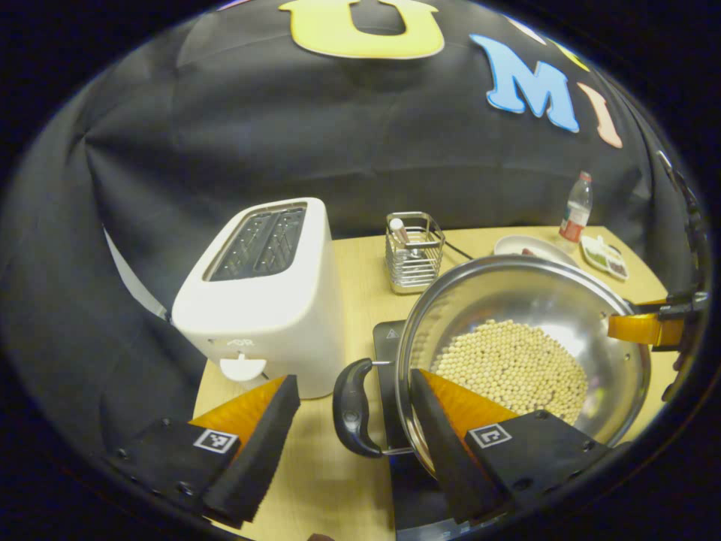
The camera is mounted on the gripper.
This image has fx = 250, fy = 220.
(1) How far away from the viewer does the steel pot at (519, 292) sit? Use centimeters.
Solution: Estimated at 21.7 cm.
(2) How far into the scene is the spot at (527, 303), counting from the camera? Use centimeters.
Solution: 21.8 cm from the camera.
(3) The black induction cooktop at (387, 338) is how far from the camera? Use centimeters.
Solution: Roughly 26.0 cm from the viewpoint.
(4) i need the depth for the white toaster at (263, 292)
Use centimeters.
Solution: The camera is 14.7 cm from the white toaster at (263, 292).
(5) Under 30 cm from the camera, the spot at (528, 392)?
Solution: yes
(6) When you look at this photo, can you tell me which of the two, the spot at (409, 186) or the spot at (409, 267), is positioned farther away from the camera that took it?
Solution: The more distant is the spot at (409, 186).
